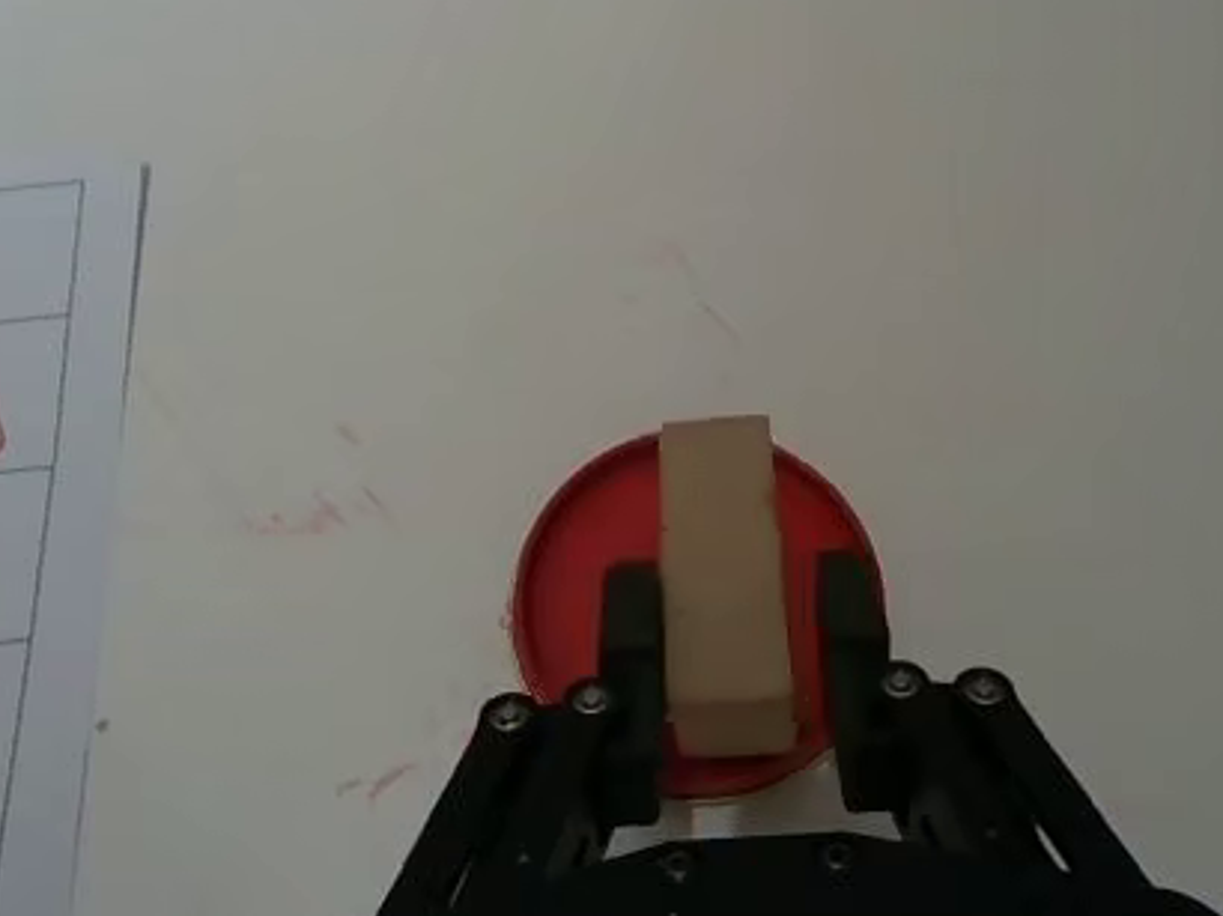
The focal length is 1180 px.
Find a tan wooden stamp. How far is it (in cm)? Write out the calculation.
Pixel: (726, 589)
Edge pixels: (709, 418), (735, 757)
Apparent size = sqrt((735 - 709)^2 + (757 - 418)^2) = 340 px
Physical size ≈ 5.0 cm
Distance from the camera = focal length * physical size / apparent size = 1180 * 5.0 / 340 = 17.4 cm
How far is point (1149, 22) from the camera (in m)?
0.30
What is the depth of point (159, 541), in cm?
22.6
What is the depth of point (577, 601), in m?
0.21
